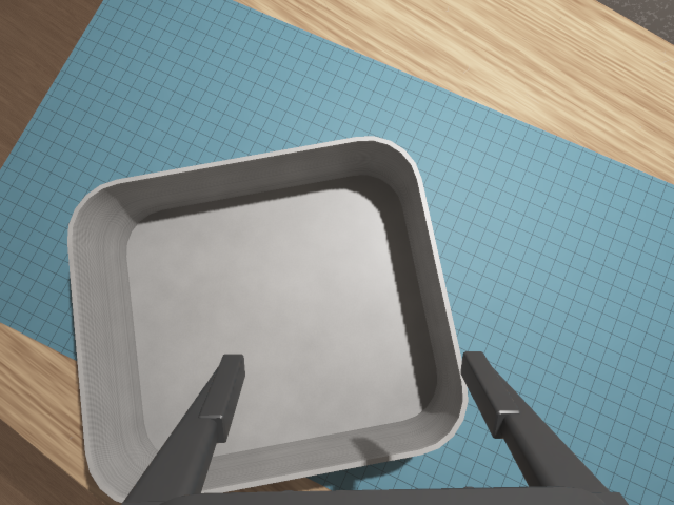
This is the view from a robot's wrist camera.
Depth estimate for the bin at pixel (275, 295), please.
305 mm.
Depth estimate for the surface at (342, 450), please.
250 mm.
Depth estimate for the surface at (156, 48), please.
339 mm.
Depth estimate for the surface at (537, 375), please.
297 mm.
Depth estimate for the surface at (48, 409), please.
299 mm.
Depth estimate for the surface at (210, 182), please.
278 mm.
